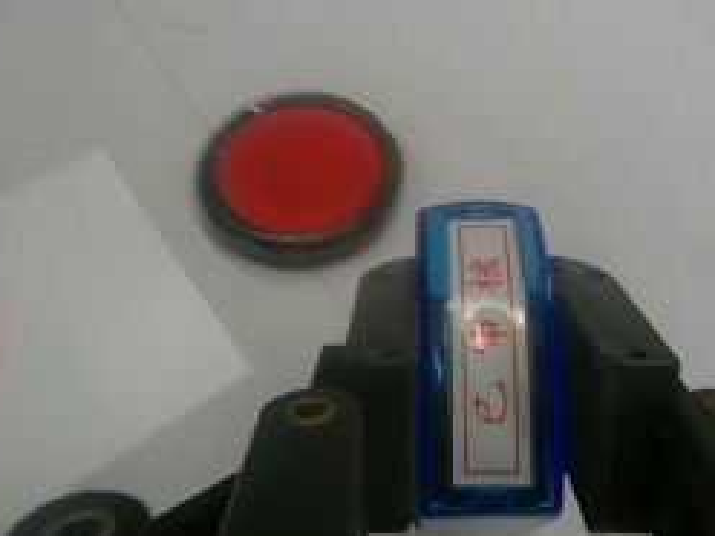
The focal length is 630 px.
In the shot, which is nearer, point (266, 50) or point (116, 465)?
point (116, 465)

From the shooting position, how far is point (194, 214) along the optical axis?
223mm

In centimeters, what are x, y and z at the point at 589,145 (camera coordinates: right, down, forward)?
(9.0, -4.7, 23.4)

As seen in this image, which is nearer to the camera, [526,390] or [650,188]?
[526,390]

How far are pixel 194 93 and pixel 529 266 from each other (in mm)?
199

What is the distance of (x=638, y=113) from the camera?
24.2cm

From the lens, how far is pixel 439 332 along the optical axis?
0.283ft

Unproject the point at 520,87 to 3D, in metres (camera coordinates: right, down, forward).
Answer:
(0.067, -0.074, 0.251)

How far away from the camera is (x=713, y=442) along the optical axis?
61 mm

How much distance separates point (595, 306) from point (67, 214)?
0.194m

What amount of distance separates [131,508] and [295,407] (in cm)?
1.9

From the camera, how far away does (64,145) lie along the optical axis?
241 millimetres

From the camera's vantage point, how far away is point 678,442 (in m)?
0.066

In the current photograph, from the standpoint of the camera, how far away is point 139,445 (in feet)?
0.600

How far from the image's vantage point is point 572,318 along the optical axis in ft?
0.272

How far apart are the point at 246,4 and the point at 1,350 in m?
0.172

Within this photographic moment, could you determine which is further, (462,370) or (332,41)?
(332,41)
